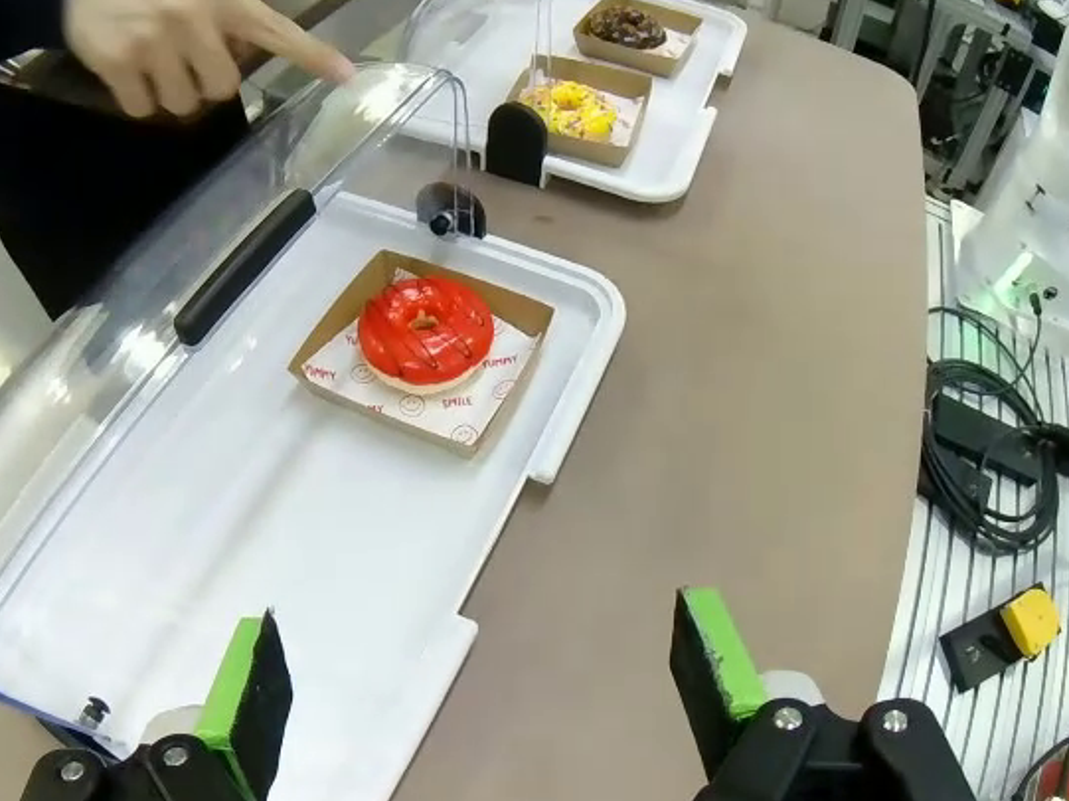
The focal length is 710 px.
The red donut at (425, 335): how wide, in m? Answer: Approximately 0.092 metres
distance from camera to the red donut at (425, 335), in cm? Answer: Approximately 47.5 centimetres
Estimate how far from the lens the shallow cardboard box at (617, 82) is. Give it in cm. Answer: Approximately 70.2 centimetres
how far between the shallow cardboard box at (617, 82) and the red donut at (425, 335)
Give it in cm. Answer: Approximately 41.9 centimetres
